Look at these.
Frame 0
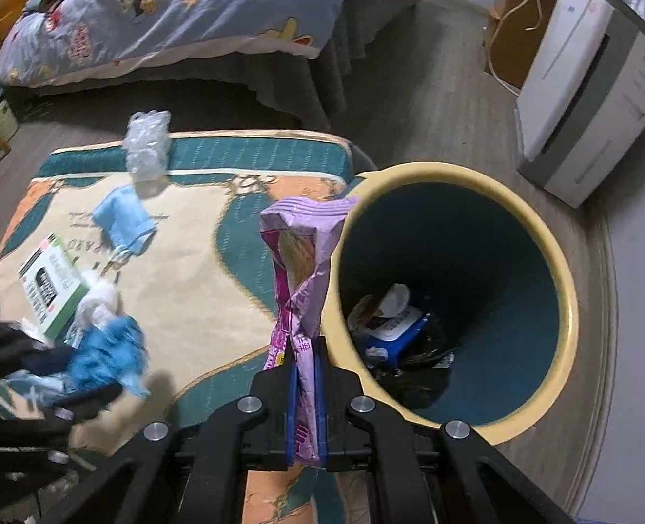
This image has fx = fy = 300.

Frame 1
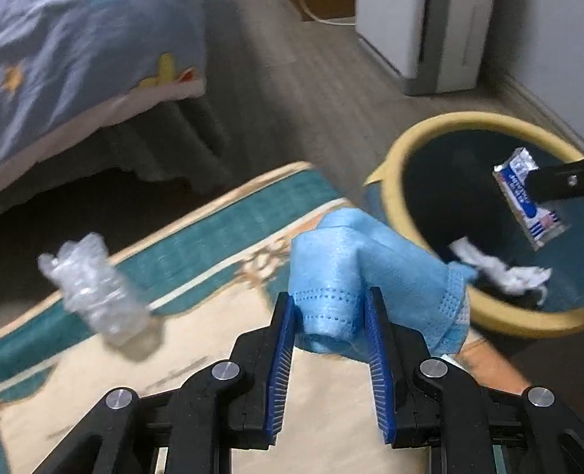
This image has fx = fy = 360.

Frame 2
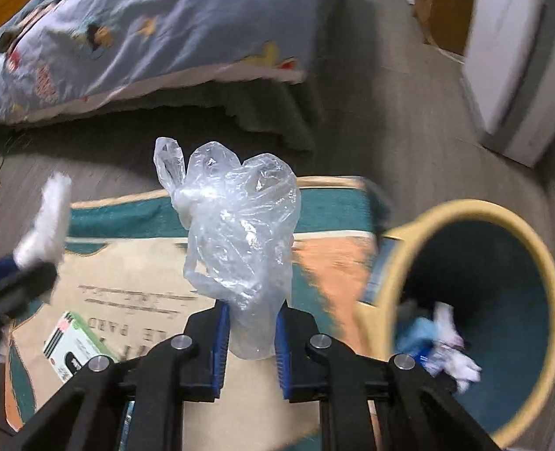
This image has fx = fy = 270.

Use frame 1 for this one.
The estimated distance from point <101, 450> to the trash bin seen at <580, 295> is 42 cm.
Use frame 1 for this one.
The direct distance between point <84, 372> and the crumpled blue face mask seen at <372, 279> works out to 26 cm.
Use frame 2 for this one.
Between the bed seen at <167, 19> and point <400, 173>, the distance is 57 cm.
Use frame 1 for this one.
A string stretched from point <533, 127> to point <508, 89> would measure 59 cm.
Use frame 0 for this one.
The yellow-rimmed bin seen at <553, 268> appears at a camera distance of 24 cm.
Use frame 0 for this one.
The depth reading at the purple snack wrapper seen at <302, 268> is 10 cm.
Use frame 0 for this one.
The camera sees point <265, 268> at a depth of 25 cm.
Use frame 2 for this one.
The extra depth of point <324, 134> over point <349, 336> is 43 cm.
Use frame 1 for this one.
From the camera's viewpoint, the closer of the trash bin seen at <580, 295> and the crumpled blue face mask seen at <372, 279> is the crumpled blue face mask.
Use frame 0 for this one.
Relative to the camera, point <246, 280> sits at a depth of 25 cm.
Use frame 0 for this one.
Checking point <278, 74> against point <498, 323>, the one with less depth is point <498, 323>.
